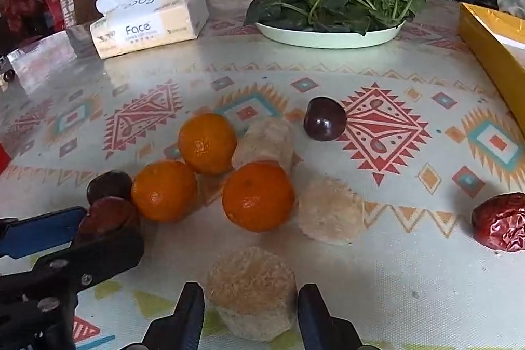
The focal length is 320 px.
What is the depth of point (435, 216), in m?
0.144
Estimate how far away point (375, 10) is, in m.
0.249
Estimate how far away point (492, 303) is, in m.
0.109
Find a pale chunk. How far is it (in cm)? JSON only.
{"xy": [253, 300], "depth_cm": 10.8}
